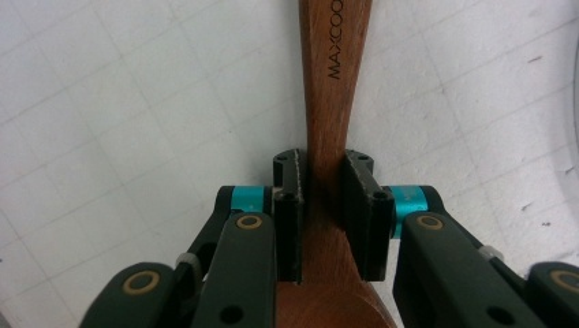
Depth ordering question: the surface at (179, 15) in front of the surface at (559, 308) relative to the camera? (Y/N)
=> N.
Taking depth into account, what's the distance between the spoon @ (335, 82) and the surface at (290, 220)? [cm] A rough figure will do.
=> My estimate is 4 centimeters.
Camera-wise, the surface at (413, 100) or the spoon @ (335, 82), which is closer?
=> The spoon @ (335, 82) sits closer.
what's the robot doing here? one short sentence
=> It's gripping a wooden utensil by the handle, to pick it up or put it down.
How far off is the surface at (290, 220) from whoever took this picture? [cm] A rough figure will do.
=> I'd say 7 centimeters.
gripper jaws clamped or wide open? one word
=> Clamped
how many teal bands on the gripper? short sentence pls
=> There are two teal bands, one on each side.
